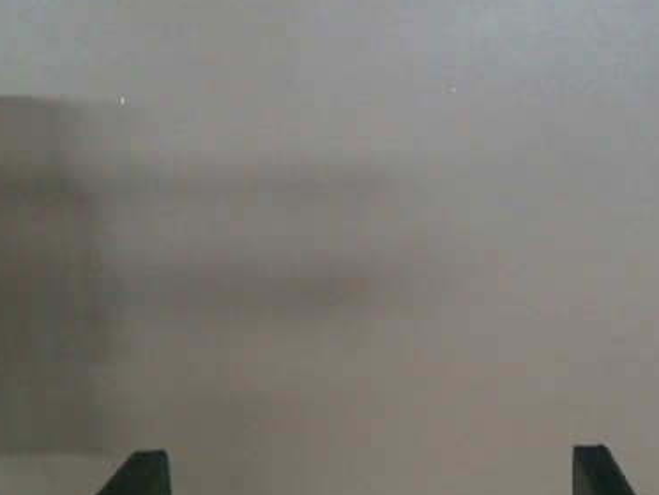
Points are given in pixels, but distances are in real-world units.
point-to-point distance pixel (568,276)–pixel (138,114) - 42.2cm.
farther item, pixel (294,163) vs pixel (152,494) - Pixel (294,163).
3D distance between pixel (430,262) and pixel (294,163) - 15.5cm.
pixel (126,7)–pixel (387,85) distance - 24.2cm.
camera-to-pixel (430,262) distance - 63.5cm.
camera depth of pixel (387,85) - 60.1cm.
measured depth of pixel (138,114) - 64.3cm.
